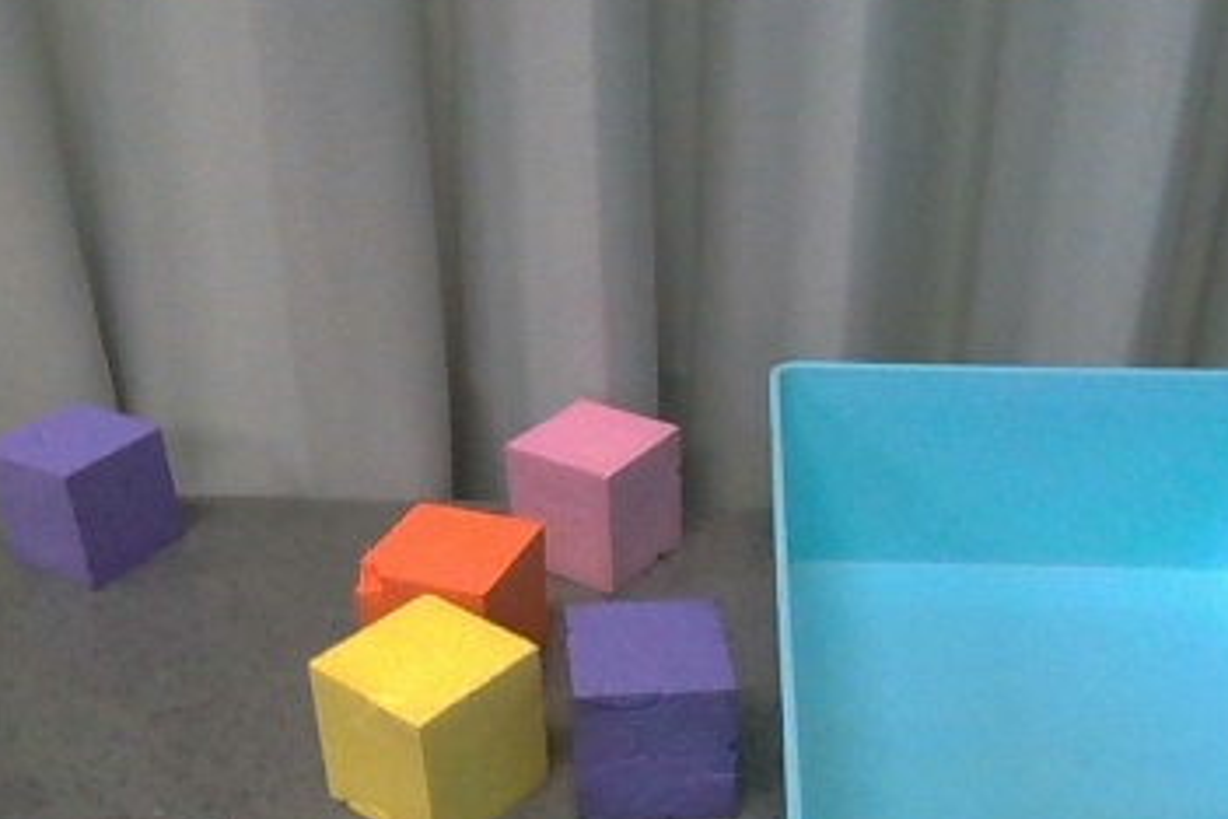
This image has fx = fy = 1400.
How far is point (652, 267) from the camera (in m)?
0.69
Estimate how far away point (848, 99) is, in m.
0.64
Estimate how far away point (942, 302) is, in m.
0.73
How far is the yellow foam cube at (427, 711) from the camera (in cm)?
51.2
